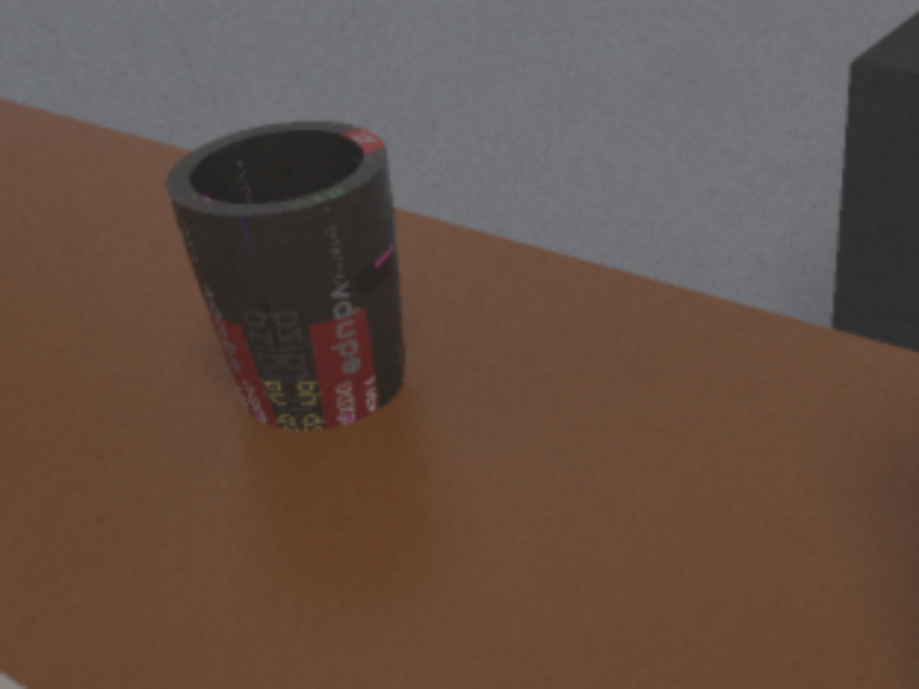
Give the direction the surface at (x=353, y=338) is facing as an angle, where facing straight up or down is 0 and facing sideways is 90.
85 degrees
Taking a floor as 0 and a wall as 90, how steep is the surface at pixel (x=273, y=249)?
88 degrees
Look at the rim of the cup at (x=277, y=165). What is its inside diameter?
3.6cm
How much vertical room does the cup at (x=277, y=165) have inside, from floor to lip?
4.9cm
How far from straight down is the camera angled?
59 degrees
